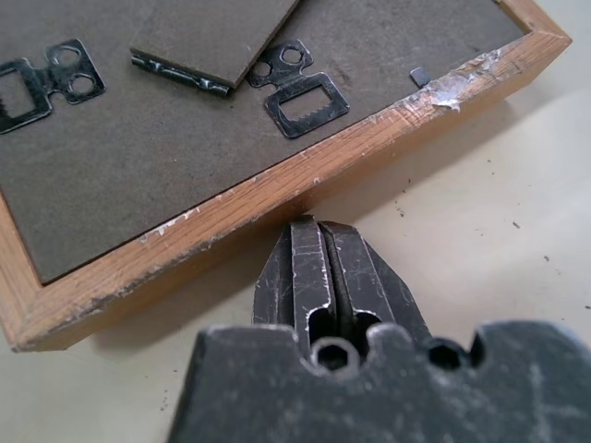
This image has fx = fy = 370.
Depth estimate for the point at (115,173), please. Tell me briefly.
Roughly 9.2 centimetres from the viewpoint.

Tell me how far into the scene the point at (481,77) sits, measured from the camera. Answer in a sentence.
That's 10.3 centimetres.

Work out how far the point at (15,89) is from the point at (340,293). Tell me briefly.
10.7 centimetres or so.

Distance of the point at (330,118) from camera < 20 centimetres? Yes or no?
Yes

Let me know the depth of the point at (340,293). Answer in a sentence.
The camera is 6.9 centimetres from the point at (340,293).

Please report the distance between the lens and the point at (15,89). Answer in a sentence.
It's roughly 10.2 centimetres from the lens.

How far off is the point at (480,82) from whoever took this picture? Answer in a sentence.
Its depth is about 10.2 centimetres.

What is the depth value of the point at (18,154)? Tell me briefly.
9.4 centimetres from the camera.

